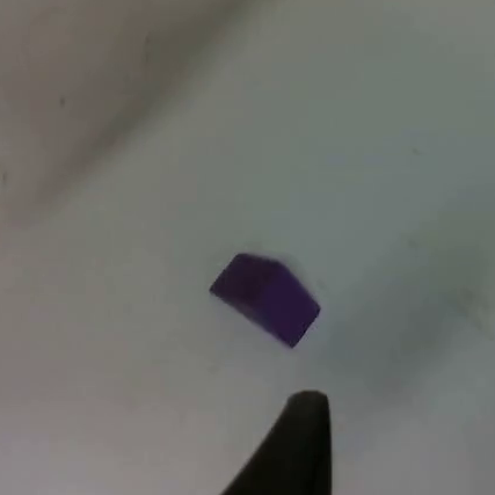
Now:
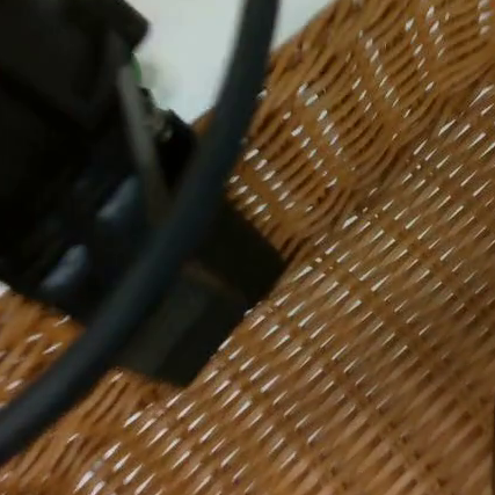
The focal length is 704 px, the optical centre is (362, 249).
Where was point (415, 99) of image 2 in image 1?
out of view
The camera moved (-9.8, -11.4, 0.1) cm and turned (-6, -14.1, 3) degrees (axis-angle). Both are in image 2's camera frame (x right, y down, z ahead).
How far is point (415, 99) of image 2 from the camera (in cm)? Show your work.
Same point in image 1: out of view, so can't triangulate
Depth ≈ 24.9 cm
